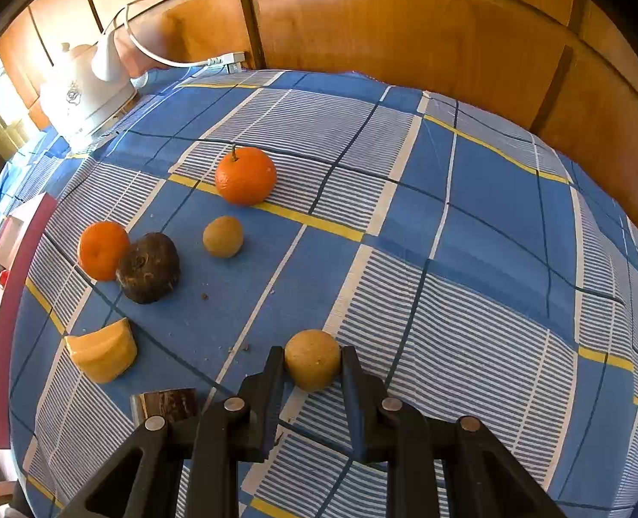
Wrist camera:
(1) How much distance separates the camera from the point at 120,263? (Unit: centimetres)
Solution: 12.9cm
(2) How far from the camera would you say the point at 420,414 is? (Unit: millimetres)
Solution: 68mm
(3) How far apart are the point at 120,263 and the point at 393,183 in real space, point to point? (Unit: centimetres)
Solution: 18.4cm
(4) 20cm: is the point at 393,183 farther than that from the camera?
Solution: No
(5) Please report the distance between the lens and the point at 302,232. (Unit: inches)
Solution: 6.2in
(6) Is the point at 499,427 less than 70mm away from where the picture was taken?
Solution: No
